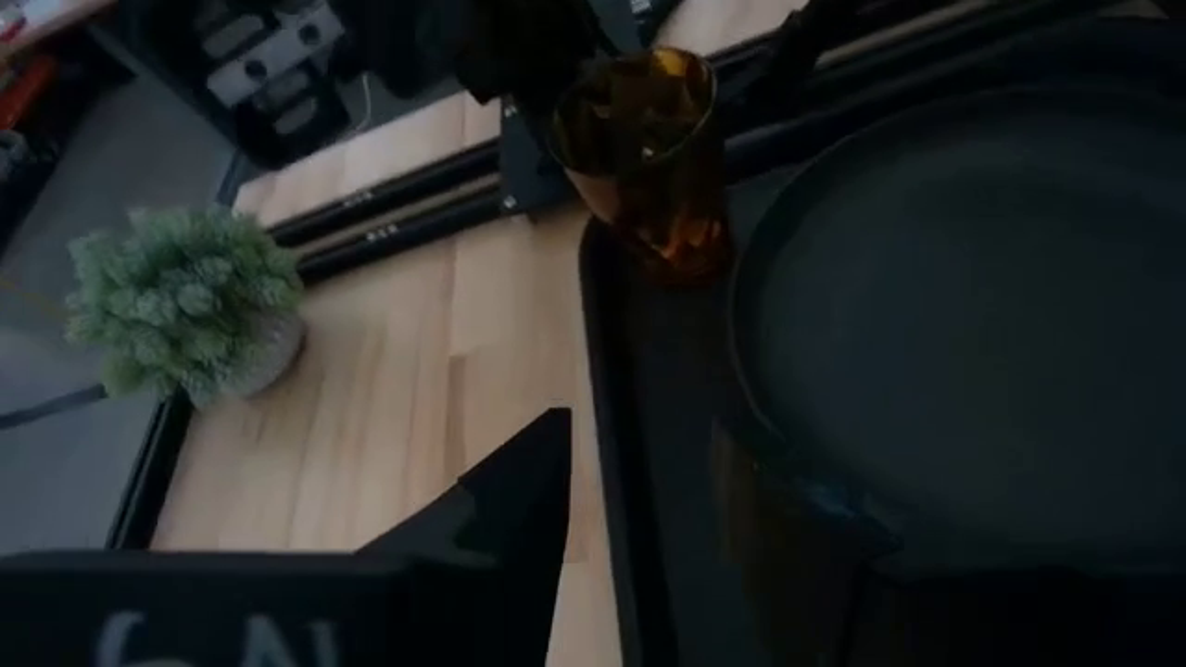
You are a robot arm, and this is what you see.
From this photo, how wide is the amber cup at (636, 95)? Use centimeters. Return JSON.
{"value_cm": 8.0}
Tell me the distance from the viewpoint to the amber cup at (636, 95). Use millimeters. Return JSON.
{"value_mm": 327}
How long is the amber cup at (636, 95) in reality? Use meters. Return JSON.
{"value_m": 0.115}
